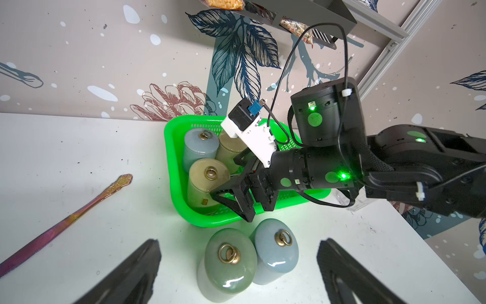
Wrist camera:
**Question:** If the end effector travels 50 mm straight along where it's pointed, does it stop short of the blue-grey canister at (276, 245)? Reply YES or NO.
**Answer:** YES.

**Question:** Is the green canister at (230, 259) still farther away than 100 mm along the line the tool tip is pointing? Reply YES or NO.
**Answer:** NO.

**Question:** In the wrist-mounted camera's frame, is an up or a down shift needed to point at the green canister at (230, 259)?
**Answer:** Down.

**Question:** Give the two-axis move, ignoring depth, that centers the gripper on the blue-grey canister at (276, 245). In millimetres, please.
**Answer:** Right: 58 mm, then down: 165 mm.

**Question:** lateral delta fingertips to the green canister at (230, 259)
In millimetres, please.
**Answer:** Left: 13 mm.

